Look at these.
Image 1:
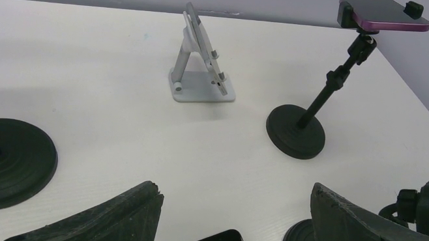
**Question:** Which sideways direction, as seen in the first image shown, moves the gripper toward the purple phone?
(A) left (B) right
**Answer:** (B) right

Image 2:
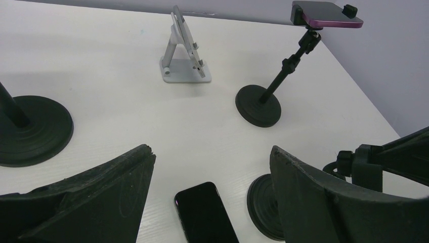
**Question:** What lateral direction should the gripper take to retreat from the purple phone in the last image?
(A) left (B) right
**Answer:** (A) left

